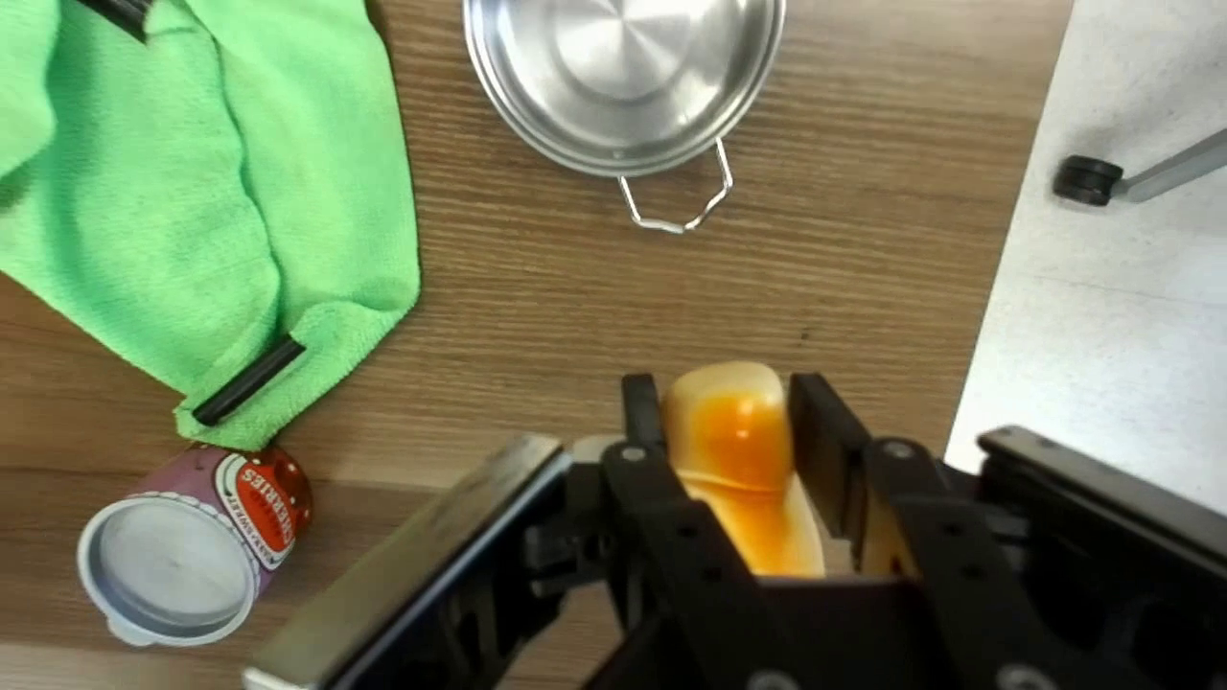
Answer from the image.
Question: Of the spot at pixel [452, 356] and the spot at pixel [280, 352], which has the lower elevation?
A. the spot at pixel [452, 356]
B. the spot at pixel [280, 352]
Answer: A. the spot at pixel [452, 356]

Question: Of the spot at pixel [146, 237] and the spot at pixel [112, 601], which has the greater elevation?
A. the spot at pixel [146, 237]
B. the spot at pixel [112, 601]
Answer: B. the spot at pixel [112, 601]

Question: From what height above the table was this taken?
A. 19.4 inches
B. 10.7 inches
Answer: B. 10.7 inches

